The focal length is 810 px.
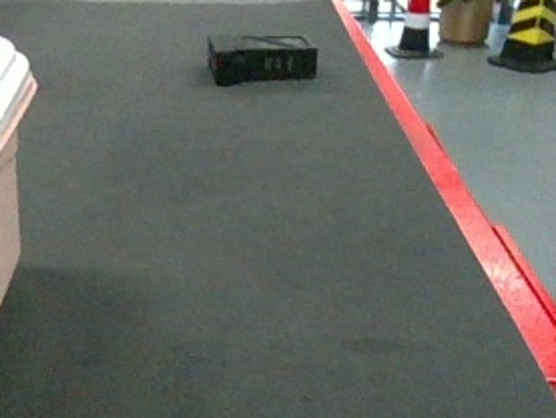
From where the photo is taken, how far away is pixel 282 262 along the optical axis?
0.64 meters

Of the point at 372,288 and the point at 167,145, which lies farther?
the point at 167,145

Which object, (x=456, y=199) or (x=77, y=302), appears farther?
(x=456, y=199)

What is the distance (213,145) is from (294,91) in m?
0.23

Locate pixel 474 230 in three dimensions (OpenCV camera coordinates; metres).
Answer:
(0.165, 0.020, 0.711)

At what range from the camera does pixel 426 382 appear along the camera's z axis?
49.7 cm

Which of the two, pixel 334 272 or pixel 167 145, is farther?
pixel 167 145

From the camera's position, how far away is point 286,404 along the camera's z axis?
46.5 cm

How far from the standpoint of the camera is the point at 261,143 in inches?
34.83

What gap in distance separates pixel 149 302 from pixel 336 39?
85.5cm

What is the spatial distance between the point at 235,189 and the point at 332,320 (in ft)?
0.79

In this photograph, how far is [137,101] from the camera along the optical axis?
39.15 inches

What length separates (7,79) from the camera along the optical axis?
486 mm

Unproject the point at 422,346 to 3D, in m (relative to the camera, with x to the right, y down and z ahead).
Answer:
(0.093, 0.090, 0.534)

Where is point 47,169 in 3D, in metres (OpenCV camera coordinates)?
(-0.227, -0.039, 0.788)

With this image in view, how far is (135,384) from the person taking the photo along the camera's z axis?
472mm

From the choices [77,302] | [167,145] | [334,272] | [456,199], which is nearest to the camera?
[77,302]

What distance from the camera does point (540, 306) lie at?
0.60 meters

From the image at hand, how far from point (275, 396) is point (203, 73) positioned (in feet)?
2.35

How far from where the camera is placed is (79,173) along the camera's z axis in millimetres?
782

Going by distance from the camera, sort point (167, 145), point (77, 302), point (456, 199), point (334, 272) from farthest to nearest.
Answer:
point (167, 145) → point (456, 199) → point (334, 272) → point (77, 302)

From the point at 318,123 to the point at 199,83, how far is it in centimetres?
20.5

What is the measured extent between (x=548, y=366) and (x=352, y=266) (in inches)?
6.51
